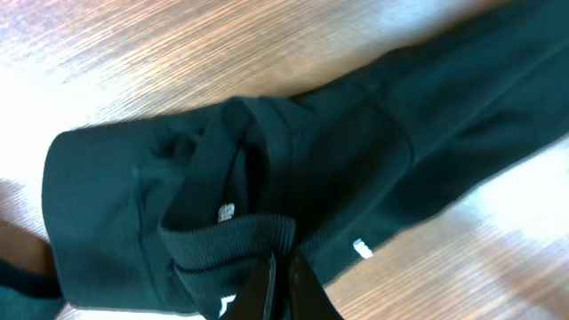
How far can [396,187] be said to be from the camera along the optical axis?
0.248 metres

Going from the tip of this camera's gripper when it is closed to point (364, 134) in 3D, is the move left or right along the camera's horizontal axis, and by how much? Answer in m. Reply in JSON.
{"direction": "right", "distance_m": 0.063}

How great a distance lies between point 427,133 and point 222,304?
0.645ft

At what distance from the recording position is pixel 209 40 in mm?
207

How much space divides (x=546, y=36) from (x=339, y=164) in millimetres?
212

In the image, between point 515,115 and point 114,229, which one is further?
point 515,115

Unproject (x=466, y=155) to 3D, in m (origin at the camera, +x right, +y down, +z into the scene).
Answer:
(0.158, -0.005, 0.250)

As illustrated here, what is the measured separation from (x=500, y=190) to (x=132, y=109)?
0.342 m

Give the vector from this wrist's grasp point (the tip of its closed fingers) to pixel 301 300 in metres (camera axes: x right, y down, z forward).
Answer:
(0.005, -0.004, -0.034)

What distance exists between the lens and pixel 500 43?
0.236m

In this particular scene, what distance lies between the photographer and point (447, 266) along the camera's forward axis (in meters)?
0.290

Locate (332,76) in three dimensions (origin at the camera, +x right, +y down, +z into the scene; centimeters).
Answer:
(3.7, -6.7, 23.0)

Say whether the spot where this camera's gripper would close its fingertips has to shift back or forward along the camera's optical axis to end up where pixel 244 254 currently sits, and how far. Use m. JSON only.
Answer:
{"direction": "forward", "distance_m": 0.019}

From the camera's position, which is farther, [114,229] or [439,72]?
[439,72]

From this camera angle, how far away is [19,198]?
202 millimetres

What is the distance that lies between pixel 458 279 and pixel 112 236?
0.325m

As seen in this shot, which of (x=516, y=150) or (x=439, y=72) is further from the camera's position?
(x=516, y=150)

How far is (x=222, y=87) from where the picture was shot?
21.5 cm

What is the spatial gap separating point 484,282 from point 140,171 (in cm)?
35.3

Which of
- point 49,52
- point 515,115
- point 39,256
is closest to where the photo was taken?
point 49,52

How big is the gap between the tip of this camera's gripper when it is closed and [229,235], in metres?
0.028

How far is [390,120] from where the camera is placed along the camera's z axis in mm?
228

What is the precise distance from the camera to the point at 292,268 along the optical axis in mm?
77

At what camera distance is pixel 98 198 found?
19.9cm

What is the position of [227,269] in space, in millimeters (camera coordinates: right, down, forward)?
(-23, 44, 115)

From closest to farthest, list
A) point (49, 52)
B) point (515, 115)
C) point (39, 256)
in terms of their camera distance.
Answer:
point (49, 52) → point (39, 256) → point (515, 115)

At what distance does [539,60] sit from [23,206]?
425mm
